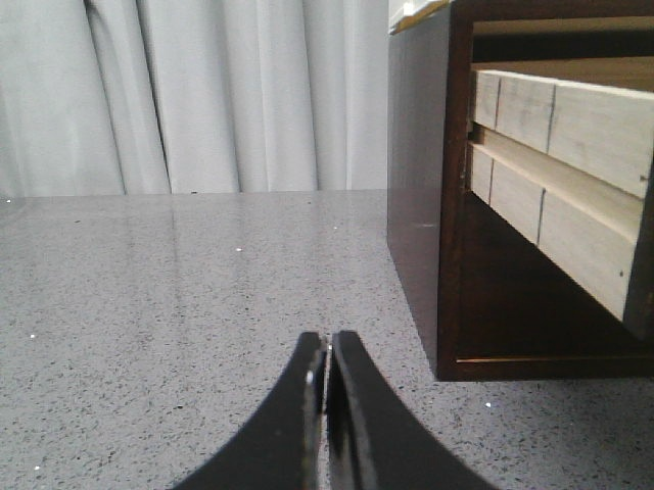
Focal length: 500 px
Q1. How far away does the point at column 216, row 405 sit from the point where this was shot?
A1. about 11.3 inches

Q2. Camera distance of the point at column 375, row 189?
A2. about 30.5 inches

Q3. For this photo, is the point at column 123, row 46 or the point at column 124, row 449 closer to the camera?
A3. the point at column 124, row 449

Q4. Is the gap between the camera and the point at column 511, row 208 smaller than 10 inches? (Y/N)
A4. Y

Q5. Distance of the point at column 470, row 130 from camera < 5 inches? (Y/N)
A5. N

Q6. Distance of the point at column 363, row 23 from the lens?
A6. about 27.3 inches

